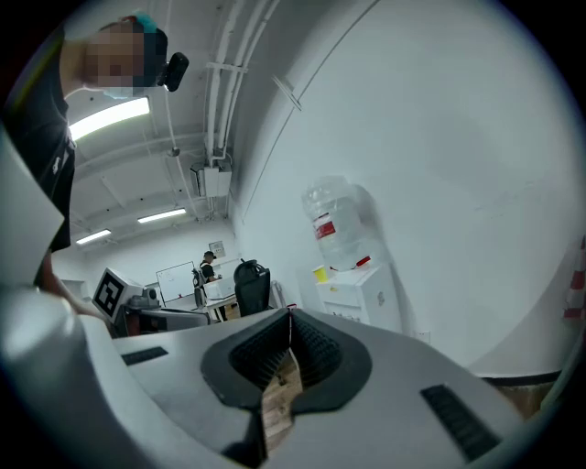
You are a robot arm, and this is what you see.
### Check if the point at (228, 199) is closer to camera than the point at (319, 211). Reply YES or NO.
NO

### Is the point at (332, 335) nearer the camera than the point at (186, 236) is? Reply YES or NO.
YES

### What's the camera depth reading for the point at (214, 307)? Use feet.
4.9 ft

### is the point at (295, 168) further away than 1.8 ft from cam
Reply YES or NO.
YES

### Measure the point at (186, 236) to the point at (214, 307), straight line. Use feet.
10.7 ft

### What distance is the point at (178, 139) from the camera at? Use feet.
5.4 ft

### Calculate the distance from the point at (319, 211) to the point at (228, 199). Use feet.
12.3 ft

